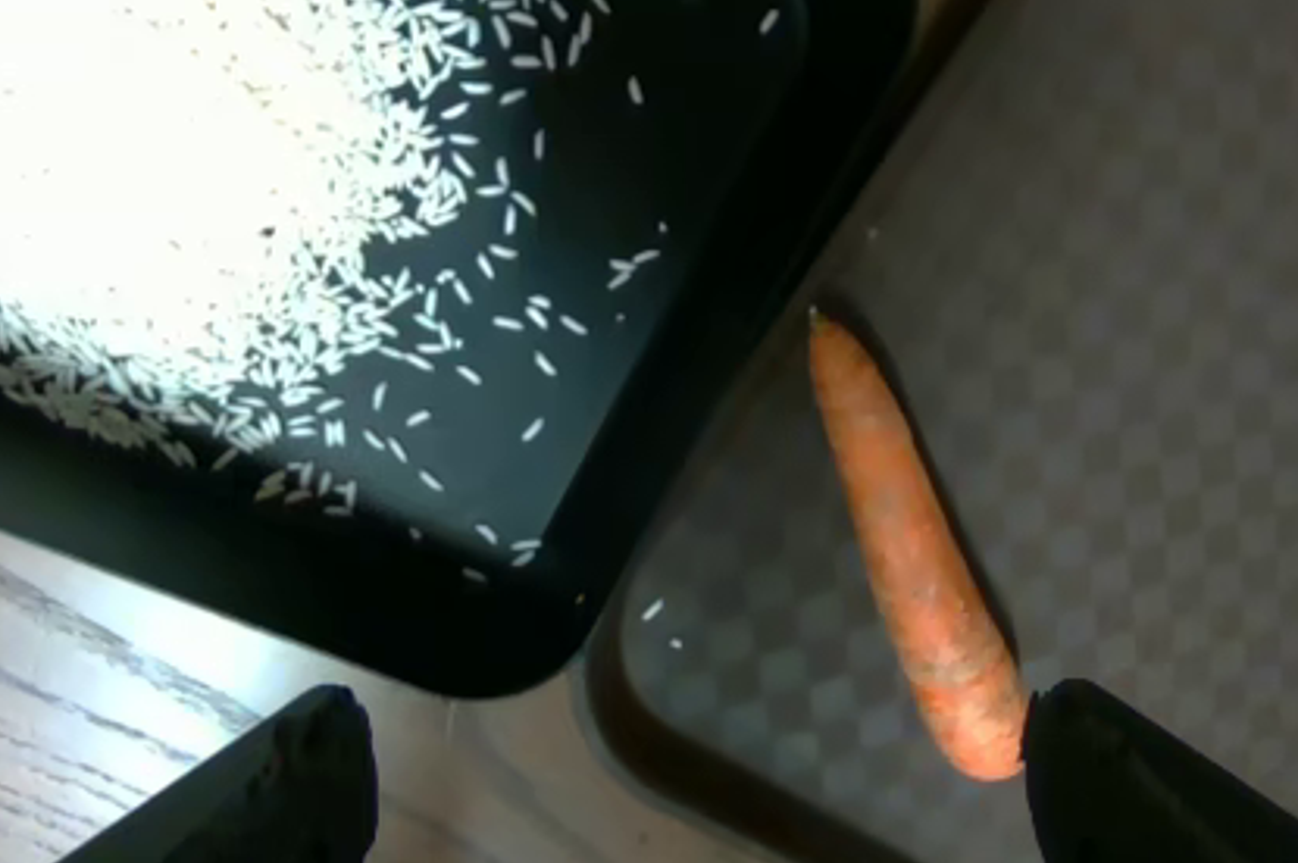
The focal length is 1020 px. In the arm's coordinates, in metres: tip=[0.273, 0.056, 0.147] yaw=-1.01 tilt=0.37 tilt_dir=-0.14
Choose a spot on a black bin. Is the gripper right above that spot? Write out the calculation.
Black bin: pixel (717, 282)
Spot straight below the gripper: (529, 407)
Gap right in the image ≈ 0.044 m
Gap up in the image ≈ 0.030 m
Image right, in the arm's axes = (cos(yaw), sin(yaw)) = (cos(-1.01), sin(-1.01)) = (0.532, -0.847)
Image up, in the arm's axes = (-sin(yaw), cos(yaw)) = (0.847, 0.532)
Move = gap right · image right + gap up · image up = 0.044 · (0.532, -0.847) + 0.030 · (0.847, 0.532) = (0.049, -0.021) m
New position = tip + move = (0.273, 0.056) + (0.049, -0.021) = (0.322, 0.035) m
Distance to move = √(0.049² + (-0.021)²) = 0.053 m
Lined up (within 0.02 m)? 0.053 ≥ 0.02, so no
